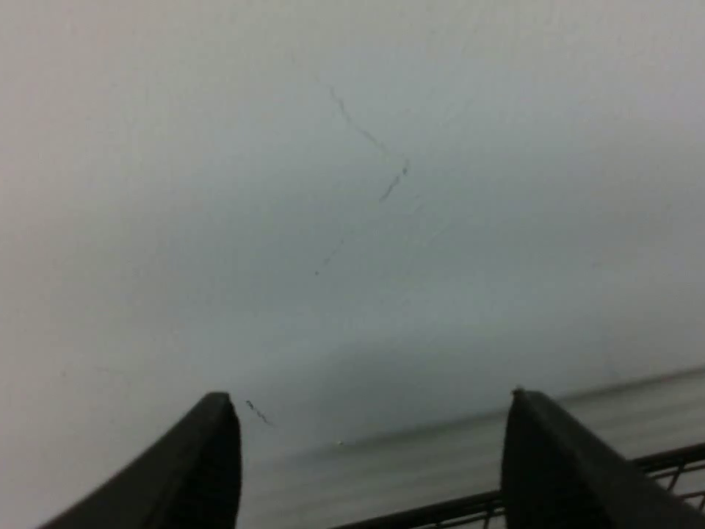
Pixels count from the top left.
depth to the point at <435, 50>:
175 mm
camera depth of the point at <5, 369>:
214 mm
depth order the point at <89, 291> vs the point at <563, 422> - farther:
the point at <89, 291>
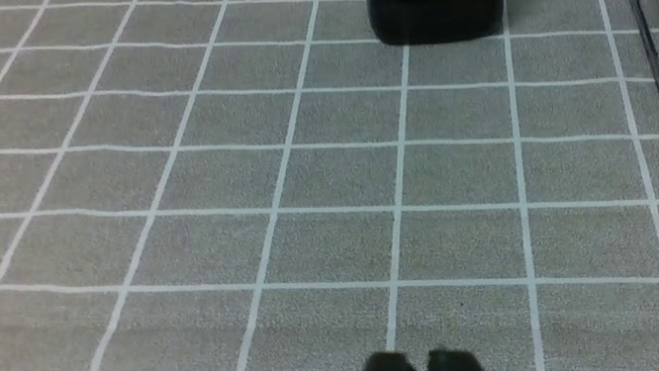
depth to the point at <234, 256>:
329 mm
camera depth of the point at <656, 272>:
301 mm
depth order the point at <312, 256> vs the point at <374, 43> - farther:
the point at <374, 43>
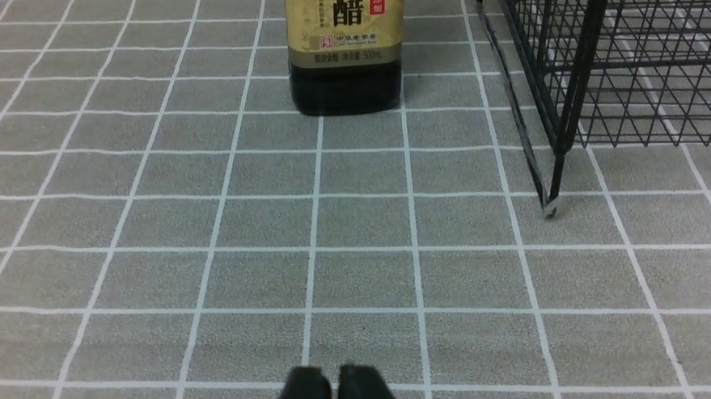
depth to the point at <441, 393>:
278 mm
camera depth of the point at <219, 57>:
479 mm
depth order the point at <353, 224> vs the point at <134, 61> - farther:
the point at <134, 61>
